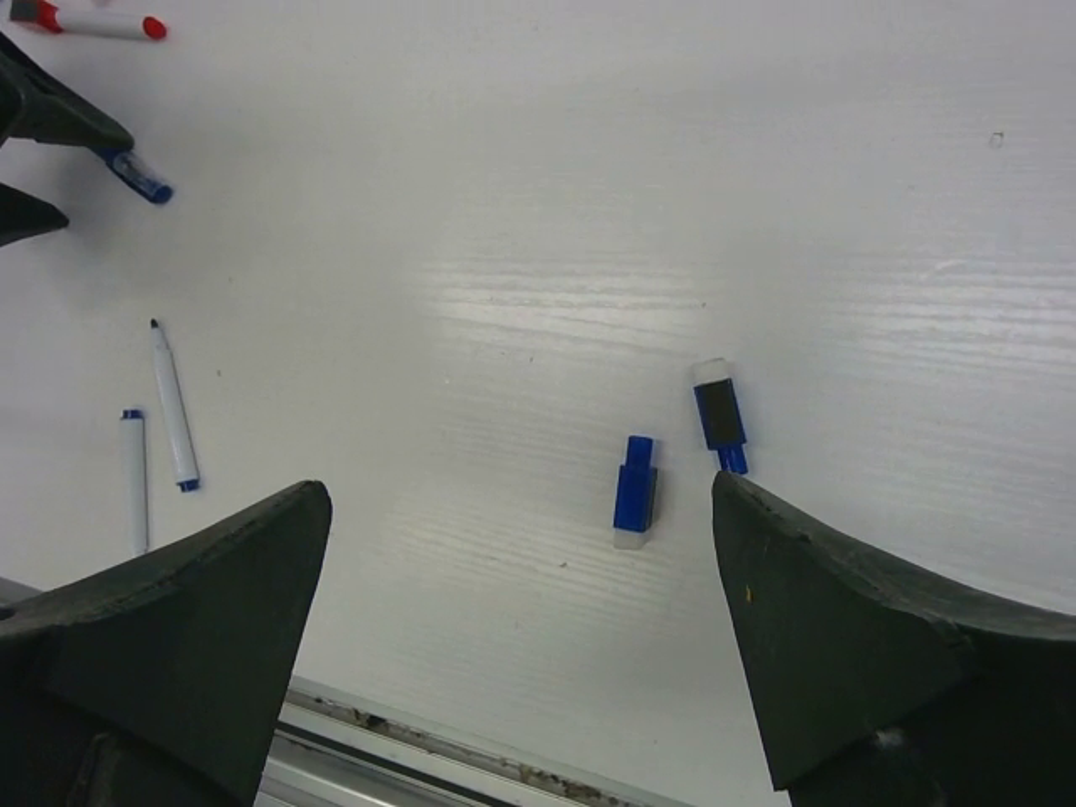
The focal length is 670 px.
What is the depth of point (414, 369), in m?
0.278
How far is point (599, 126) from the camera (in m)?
0.249
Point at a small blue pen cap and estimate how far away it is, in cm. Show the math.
Pixel: (636, 483)
Endpoints: (631, 530), (642, 436)
Size in pixels = sqrt((642 - 631)**2 + (530 - 436)**2) = 95 px
Actual size ~ 3.3 cm
Distance from the camera = focal length * actual size / size in pixels = 670 * 3.3 / 95 = 23.3 cm
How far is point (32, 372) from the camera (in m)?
0.365
